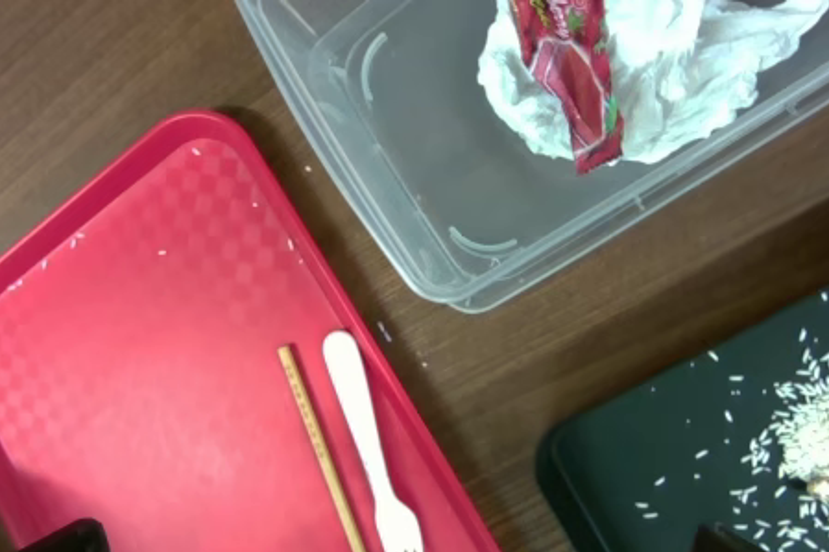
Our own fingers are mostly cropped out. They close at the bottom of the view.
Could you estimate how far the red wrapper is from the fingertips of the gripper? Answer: 27.8 cm
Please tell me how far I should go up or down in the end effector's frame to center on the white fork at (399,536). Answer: 18.9 cm down
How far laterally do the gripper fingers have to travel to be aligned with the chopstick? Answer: 7.1 cm left
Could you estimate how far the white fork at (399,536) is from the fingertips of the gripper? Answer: 27.7 cm
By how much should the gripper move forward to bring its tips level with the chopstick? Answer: 26.2 cm
